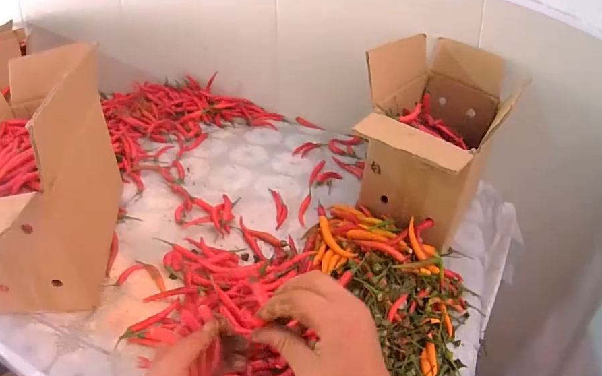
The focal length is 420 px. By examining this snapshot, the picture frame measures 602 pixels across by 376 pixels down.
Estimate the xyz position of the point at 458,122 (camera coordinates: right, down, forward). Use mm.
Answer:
(303, -130, 741)

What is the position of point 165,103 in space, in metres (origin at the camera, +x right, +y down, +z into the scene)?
(-0.294, -0.198, 0.889)

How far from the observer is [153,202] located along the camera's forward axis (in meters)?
0.635

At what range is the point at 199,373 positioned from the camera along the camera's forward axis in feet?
1.087

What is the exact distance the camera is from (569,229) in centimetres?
87.1

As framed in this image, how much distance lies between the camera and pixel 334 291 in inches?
11.88

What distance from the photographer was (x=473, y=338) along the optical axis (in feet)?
1.572

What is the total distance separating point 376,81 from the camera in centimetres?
54.5

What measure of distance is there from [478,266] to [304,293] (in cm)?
39.7

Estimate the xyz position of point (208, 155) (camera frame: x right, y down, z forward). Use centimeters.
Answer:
(-17.1, -6.3, 76.5)

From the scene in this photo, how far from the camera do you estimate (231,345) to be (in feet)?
1.144

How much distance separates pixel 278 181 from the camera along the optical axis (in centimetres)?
71.0

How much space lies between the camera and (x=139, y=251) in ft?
1.762
